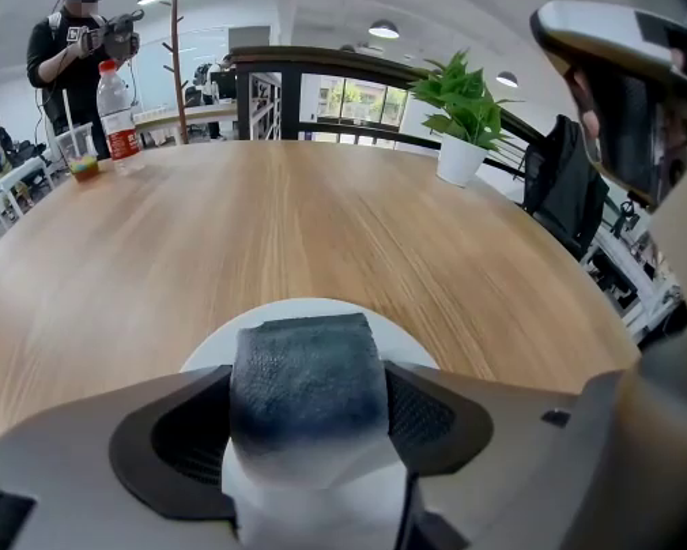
Tell me the distance from the camera to the point at (x=309, y=155).

15.0 inches

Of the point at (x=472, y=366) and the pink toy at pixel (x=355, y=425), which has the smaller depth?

Not in frame

Roughly how far is the point at (x=317, y=267) from the point at (x=411, y=268) in the actual scene?

3.5 inches

